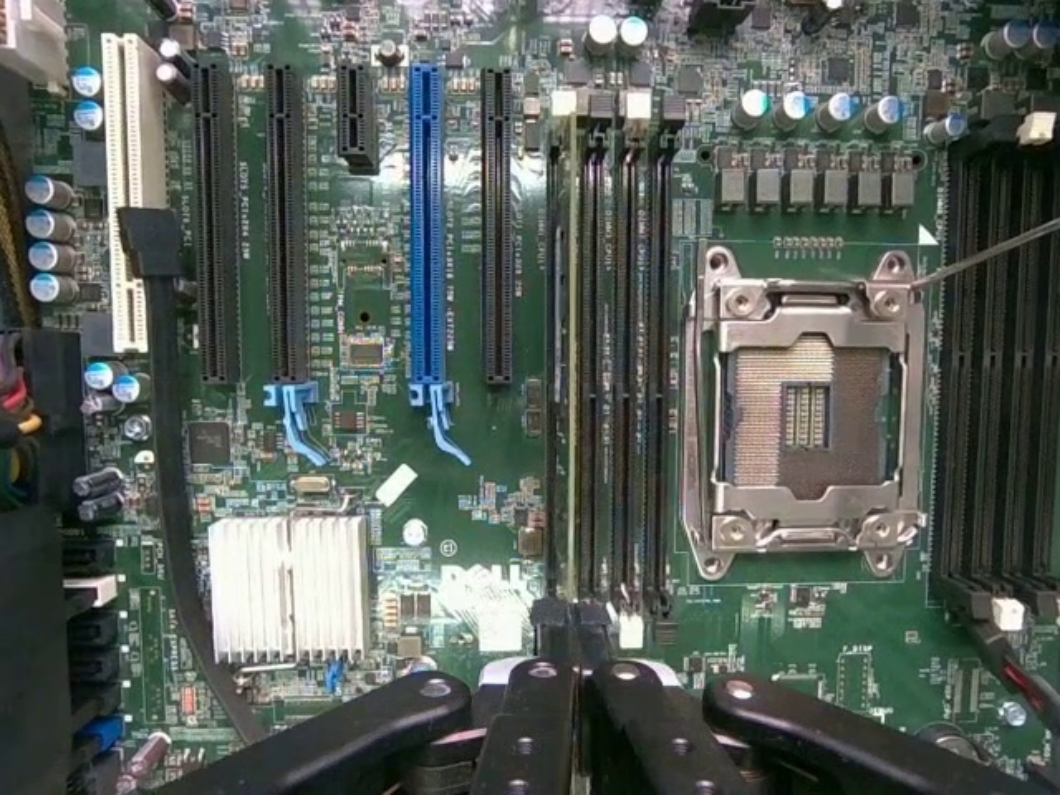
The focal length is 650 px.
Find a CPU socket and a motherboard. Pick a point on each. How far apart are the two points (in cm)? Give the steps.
CPU socket: at (804, 371), depth ≈ 20.0 cm
Motherboard: at (550, 307), depth ≈ 19.7 cm
Gap in the image plane ≈ 8.1 cm
Depth gap = 20.0 - 19.7 = 0.3 cm
Total distance = √(gap in the image plane² + depth gap²) = √(8.1² + 0.3²) = 8.1 cm
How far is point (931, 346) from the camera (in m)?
0.205
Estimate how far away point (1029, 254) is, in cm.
20.0
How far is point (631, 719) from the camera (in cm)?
9.2
